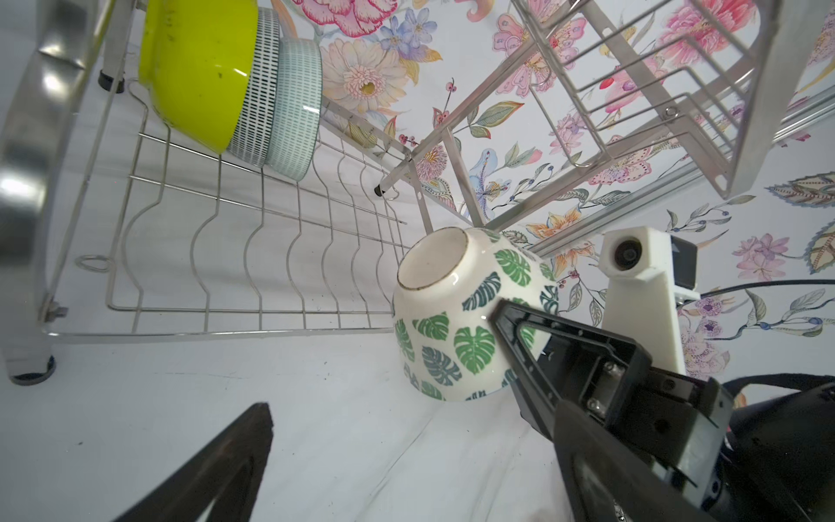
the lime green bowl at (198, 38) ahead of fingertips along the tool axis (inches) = 6
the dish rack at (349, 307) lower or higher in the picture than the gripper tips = higher
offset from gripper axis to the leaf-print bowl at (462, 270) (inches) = right by 1 / up by 0
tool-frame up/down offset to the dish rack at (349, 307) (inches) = down by 5
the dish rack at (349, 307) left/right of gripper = left
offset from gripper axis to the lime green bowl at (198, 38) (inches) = left by 5 / up by 5
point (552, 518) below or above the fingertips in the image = below
